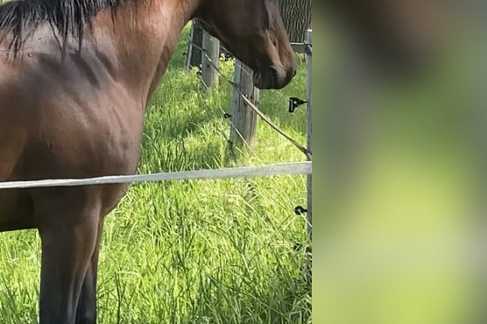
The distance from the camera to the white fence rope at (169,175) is 4.28 metres.
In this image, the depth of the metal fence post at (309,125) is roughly 4.76 metres.
